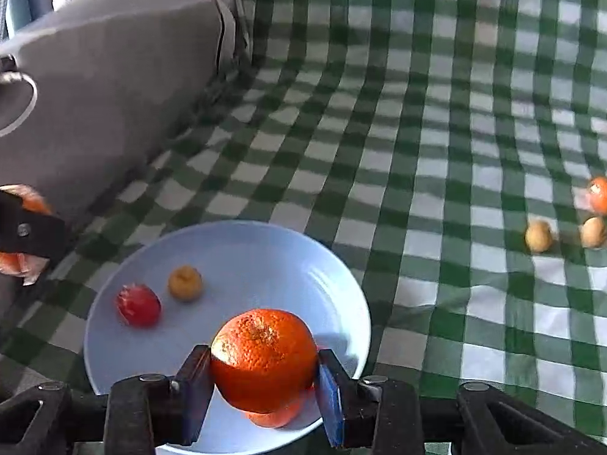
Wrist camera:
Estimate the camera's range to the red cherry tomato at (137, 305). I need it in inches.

12.5

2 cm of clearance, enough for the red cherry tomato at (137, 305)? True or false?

False

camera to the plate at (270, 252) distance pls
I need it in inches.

14.3

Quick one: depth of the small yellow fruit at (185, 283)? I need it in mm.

337

